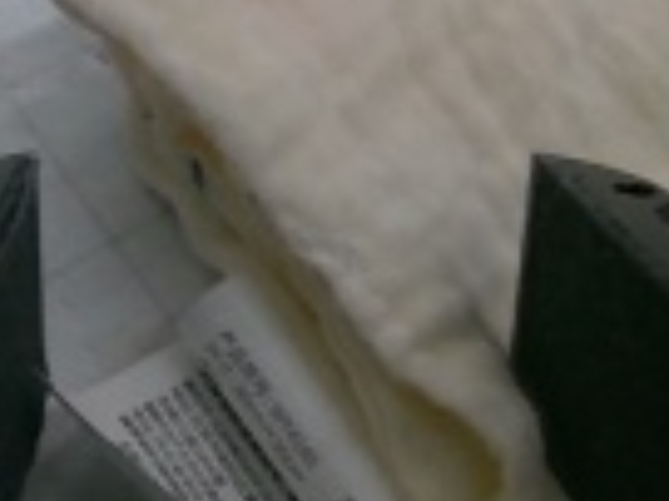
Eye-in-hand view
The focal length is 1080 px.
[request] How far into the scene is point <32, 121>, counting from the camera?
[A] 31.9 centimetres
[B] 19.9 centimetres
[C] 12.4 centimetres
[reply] [C]
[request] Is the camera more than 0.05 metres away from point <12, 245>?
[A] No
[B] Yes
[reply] [B]
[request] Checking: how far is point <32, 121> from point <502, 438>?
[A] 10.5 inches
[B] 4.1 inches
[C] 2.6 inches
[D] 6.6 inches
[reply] [C]
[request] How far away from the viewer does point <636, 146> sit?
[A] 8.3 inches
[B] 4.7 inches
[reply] [B]
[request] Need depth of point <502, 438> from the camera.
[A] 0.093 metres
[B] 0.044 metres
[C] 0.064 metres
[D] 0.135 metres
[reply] [A]
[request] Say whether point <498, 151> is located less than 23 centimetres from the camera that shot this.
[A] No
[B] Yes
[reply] [B]
